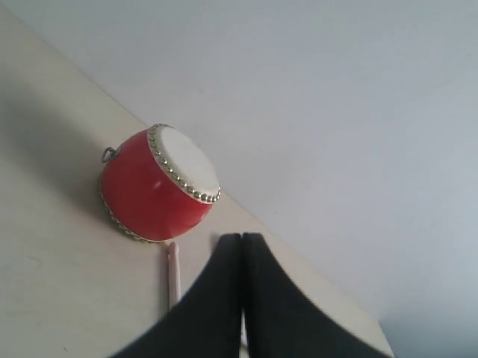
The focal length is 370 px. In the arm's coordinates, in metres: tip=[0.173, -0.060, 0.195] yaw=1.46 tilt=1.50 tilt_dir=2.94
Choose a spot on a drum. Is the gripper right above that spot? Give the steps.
Drum: pixel (153, 187)
Going straight down, the gripper lands: below the picture
Error right in the picture ≈ 0.035 m
Error up in the picture ≈ 0.253 m
Picture right, in the arm's axes = (cos(yaw), sin(yaw)) = (cos(1.46), sin(1.46)) = (0.111, 0.994)
Picture up, in the arm's axes = (-sin(yaw), cos(yaw)) = (-0.994, 0.111)
Move = error right · picture right + error up · picture up = 0.035 · (0.111, 0.994) + 0.253 · (-0.994, 0.111) = (-0.248, 0.063) m
Goal = tip + move = (0.173, -0.060) + (-0.248, 0.063) = (-0.075, 0.003) m
Length of the move = √((-0.248)² + 0.063²) = 0.256 m
Lined up (within 0.02 m)? 0.256 ≥ 0.02, so no
